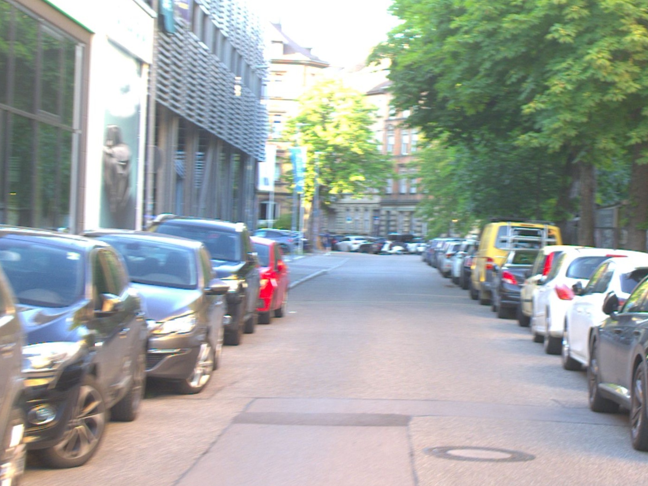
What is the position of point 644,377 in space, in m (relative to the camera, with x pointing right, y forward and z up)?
(2.48, 12.50, -1.03)

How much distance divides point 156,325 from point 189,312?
2.45 m

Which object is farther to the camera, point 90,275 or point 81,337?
point 90,275

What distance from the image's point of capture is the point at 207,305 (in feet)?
50.4

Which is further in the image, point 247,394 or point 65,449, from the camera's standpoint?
point 247,394

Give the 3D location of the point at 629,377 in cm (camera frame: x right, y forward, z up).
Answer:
(254, 1341, -111)

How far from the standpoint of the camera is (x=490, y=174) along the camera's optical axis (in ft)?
203

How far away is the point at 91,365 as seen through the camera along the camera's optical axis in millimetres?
10189

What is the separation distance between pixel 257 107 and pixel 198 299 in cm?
4191

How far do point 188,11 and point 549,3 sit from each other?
31.1ft

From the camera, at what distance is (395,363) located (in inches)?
783

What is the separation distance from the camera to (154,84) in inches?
1321

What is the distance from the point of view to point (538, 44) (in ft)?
111

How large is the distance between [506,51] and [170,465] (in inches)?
1067

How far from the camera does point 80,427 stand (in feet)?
33.5

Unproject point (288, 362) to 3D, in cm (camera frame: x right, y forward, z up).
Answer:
(-44, 1970, -145)

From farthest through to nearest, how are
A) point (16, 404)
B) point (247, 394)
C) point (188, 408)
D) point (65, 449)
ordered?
point (247, 394) > point (188, 408) > point (65, 449) > point (16, 404)

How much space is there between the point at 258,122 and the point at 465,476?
47220 mm

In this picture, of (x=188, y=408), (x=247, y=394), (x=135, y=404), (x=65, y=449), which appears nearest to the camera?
(x=65, y=449)

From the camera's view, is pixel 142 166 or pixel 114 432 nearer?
pixel 114 432

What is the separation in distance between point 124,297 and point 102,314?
1107mm

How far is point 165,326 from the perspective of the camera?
1482 cm

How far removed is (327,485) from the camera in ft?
32.9
